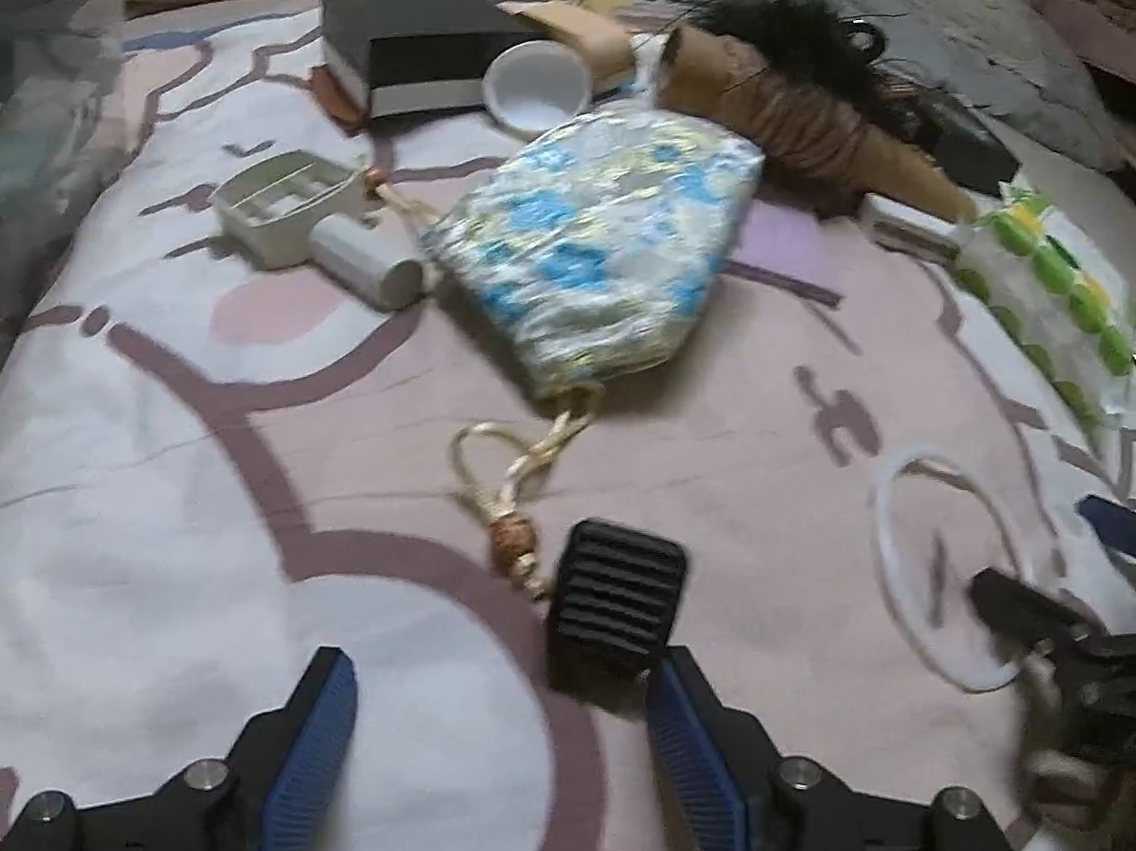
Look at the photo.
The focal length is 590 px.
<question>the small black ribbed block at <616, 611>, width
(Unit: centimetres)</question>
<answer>2.5 cm</answer>
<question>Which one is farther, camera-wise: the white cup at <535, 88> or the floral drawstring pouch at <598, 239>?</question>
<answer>the white cup</answer>
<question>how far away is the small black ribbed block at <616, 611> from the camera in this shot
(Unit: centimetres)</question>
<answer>11.0 cm</answer>
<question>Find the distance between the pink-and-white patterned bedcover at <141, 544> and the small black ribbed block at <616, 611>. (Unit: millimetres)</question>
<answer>119 mm</answer>
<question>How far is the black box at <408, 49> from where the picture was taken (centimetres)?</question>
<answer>20.6 cm</answer>
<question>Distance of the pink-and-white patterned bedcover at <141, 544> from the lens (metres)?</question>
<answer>0.134 m</answer>
